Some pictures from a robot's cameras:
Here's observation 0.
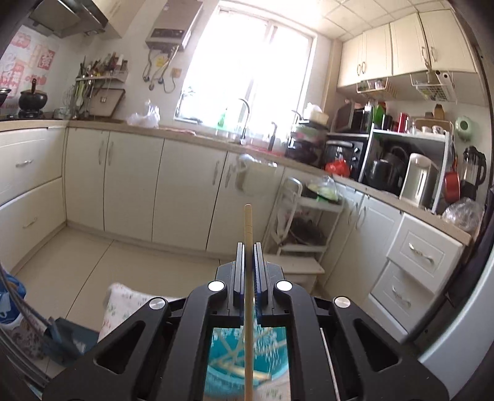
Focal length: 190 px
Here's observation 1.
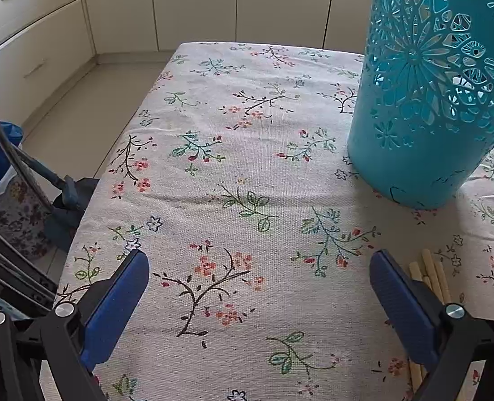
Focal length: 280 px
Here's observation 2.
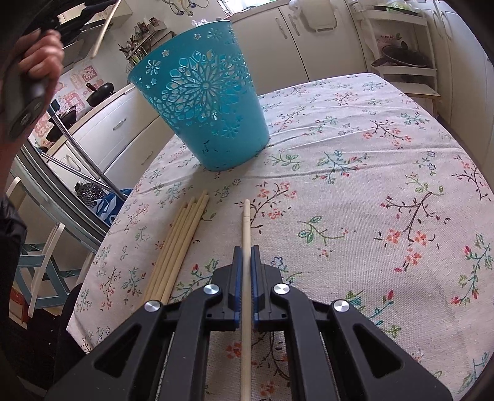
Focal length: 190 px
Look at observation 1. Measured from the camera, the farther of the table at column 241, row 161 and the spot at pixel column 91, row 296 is the table at column 241, row 161.
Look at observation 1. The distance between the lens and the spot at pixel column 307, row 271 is 0.14 m.
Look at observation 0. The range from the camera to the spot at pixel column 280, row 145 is 1.68 m.
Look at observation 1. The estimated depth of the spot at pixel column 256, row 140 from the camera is 0.20 m.
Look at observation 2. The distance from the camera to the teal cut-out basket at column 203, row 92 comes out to 0.15 m.
